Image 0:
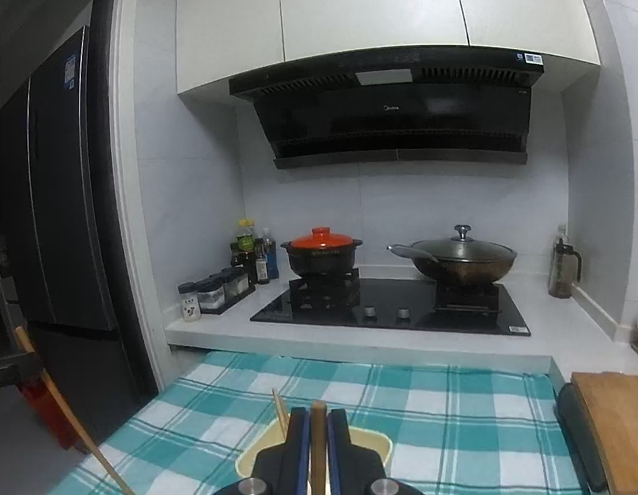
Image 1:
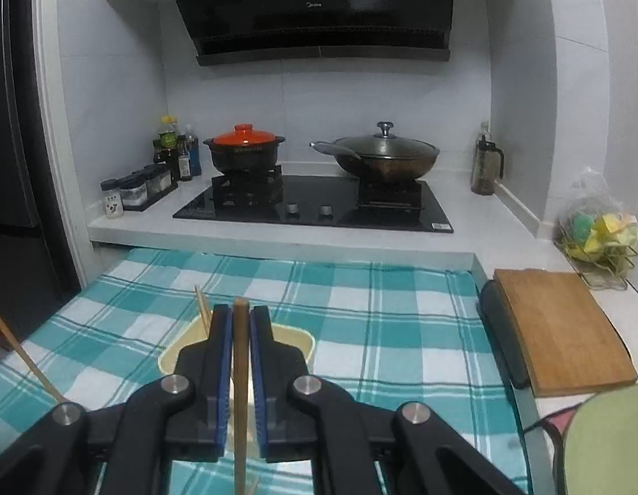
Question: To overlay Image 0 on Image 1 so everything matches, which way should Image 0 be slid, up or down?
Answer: up

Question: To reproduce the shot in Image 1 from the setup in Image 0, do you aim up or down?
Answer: down

